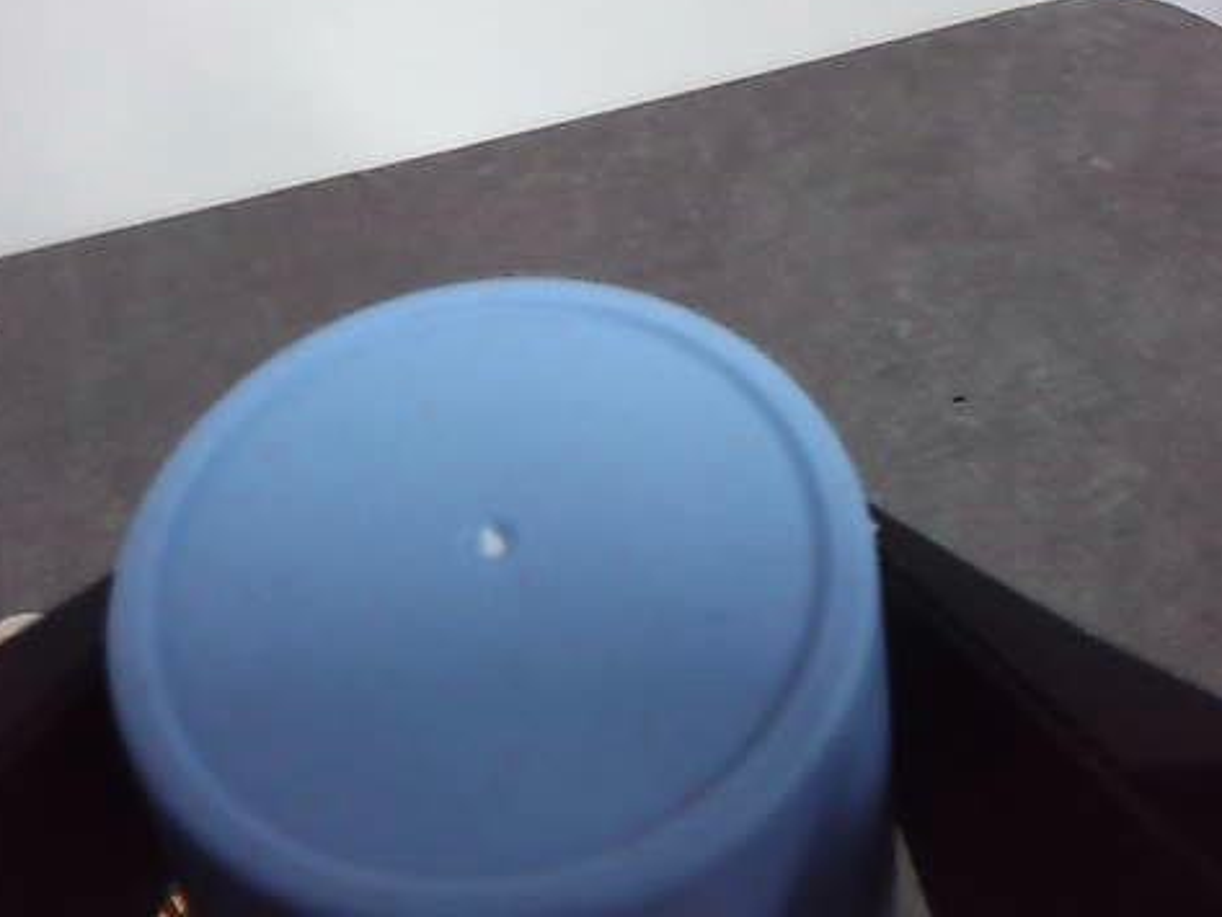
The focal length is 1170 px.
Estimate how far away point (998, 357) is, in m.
0.527
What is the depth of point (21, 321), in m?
0.560
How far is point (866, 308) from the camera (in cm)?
55.5
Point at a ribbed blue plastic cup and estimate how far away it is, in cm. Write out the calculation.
Location: (499, 595)
Endpoints: (112, 597), (877, 597)
Size in pixels = 877 - 112 = 765 px
True size ≈ 5.7 cm
Depth = focal length * true size / size in pixels = 1170 * 5.7 / 765 = 8.7 cm
